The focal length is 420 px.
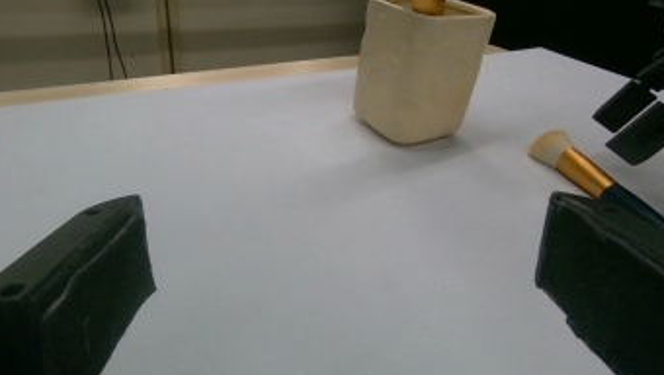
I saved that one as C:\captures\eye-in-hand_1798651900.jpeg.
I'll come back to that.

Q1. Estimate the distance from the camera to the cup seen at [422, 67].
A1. Roughly 32.6 cm.

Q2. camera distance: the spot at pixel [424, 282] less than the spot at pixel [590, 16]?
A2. Yes.

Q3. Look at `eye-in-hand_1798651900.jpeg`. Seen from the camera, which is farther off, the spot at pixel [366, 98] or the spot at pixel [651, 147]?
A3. The spot at pixel [366, 98].

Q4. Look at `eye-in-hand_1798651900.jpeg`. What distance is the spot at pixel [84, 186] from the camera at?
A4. Roughly 26.7 cm.

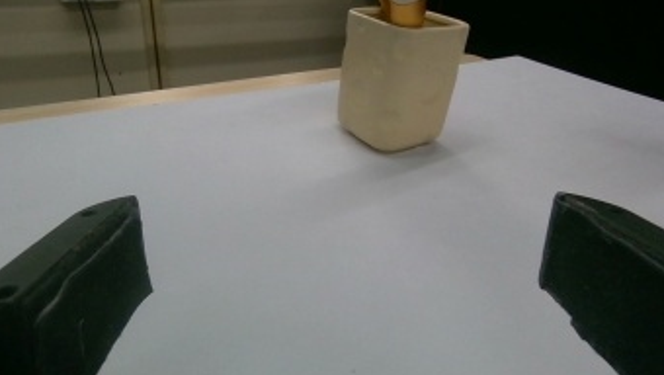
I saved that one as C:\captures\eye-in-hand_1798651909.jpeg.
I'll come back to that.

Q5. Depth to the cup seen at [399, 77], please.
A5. Roughly 33.8 cm.

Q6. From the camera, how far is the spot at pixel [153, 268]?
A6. Roughly 23.0 cm.

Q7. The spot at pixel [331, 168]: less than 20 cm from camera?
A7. No.

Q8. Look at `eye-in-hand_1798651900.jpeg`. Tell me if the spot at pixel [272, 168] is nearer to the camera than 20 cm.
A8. No.

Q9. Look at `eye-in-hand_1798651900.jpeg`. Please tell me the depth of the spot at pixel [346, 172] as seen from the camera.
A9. Roughly 32.2 cm.

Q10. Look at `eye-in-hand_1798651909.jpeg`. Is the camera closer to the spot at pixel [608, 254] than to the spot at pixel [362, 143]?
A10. Yes.

